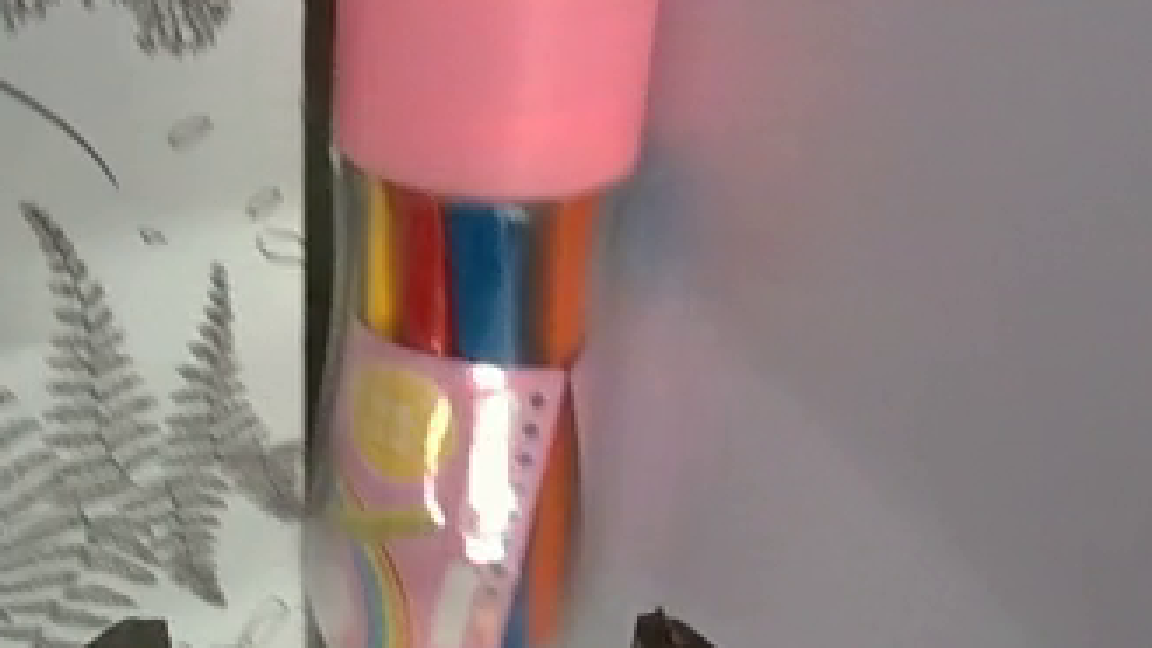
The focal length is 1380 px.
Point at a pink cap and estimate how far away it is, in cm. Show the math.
Location: (498, 15)
Edge pixels: (342, 1), (657, 16)
Span in the image = sqrt((657 - 342)**2 + (16 - 1)**2) = 315 px
Actual span ~ 3.9 cm
Depth = focal length * actual span / span in the image = 1380 * 3.9 / 315 = 17.1 cm
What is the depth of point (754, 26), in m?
0.167
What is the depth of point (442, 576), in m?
0.209
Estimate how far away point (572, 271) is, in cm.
19.0
